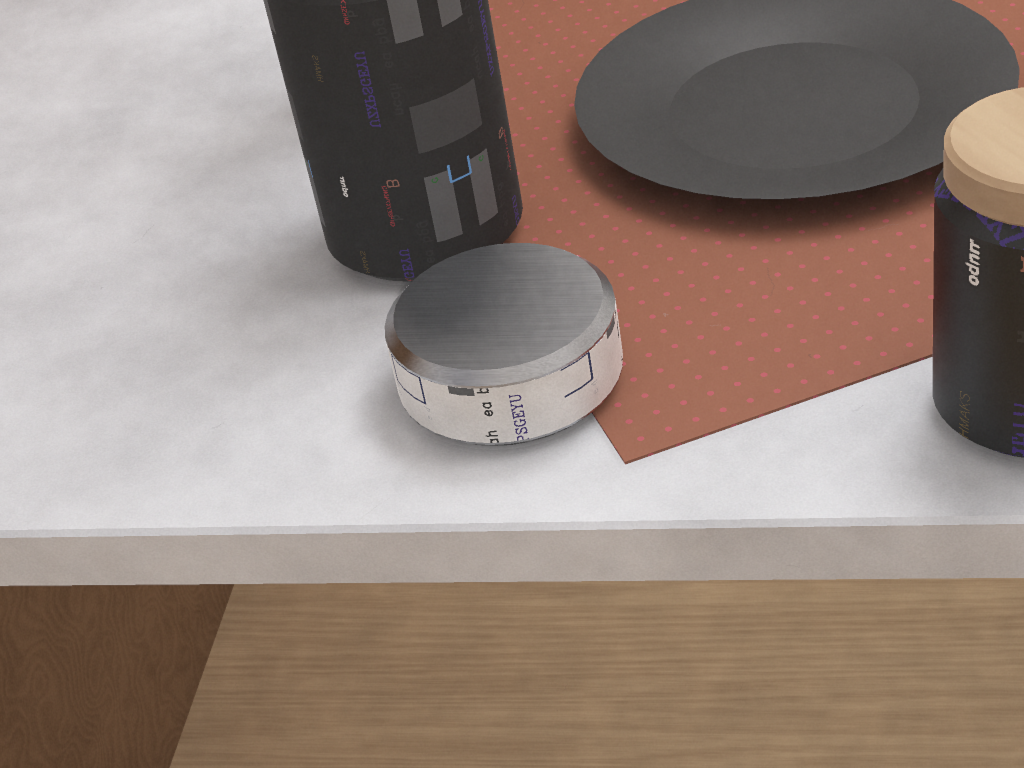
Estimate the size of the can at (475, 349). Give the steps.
Real size ≈ 8.2 cm
Edge pixels: (392, 365), (618, 323)
Apparent size = sqrt((618 - 392)^2 + (365 - 323)^2) = 230 px
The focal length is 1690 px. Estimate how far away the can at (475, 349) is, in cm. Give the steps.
Distance = focal length * real size / apparent size = 1690 * 8.2 / 230 = 60.3 cm
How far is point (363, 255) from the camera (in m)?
0.687
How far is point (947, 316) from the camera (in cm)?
54.7
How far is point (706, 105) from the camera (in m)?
0.763
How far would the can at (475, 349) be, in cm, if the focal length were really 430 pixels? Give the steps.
Distance = focal length * real size / apparent size = 430 * 8.2 / 230 = 15.3 cm
